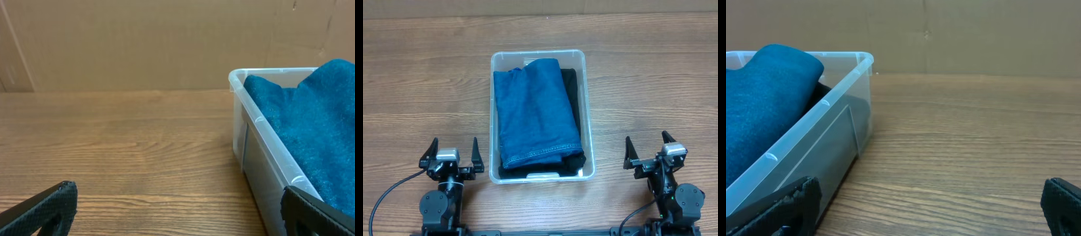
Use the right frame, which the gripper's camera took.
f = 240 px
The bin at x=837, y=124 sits 21.2 cm from the gripper's fingertips.
